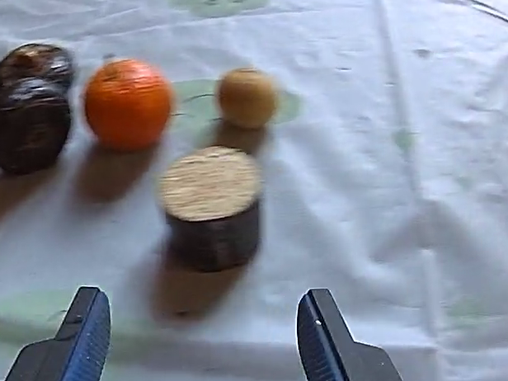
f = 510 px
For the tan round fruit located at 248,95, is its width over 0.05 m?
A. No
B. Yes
A
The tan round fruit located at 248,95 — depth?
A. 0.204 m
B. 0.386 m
A
